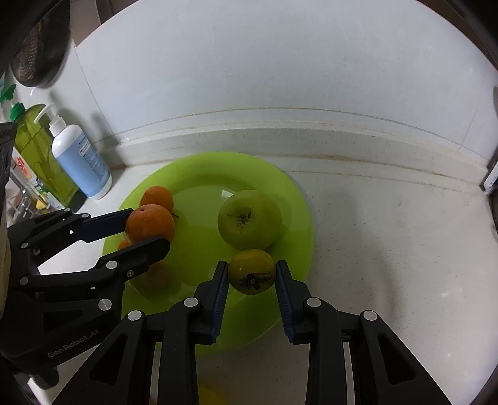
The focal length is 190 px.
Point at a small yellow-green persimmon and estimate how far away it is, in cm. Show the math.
Position in the image: (251, 271)
Edges: (227, 272), (275, 272)
Span in the image = 275 − 227 = 48 px
Real span ≈ 2.9 cm
Distance = focal length × real span ÷ span in the image = 190 × 2.9 ÷ 48 = 11.5 cm
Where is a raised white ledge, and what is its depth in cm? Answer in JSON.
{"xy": [280, 131], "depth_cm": 21.3}
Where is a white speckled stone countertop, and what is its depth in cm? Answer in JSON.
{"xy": [389, 249], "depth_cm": 15.3}
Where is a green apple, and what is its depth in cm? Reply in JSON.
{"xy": [249, 219], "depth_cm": 13.6}
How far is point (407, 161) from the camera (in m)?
0.20
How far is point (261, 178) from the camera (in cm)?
19.9
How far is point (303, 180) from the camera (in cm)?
21.5
